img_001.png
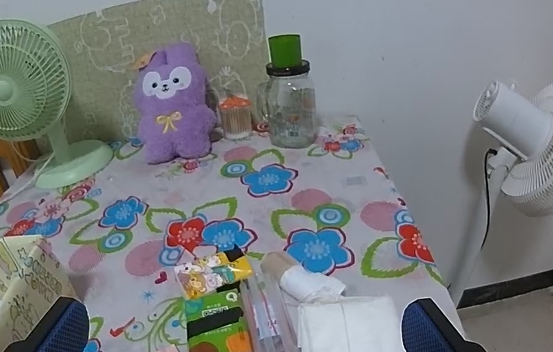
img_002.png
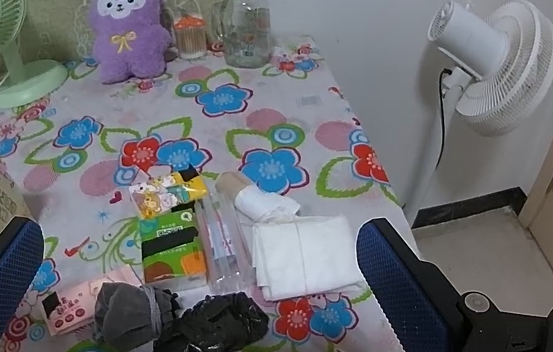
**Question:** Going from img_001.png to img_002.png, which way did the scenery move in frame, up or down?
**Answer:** up

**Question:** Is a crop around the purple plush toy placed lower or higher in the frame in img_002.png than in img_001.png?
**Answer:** higher

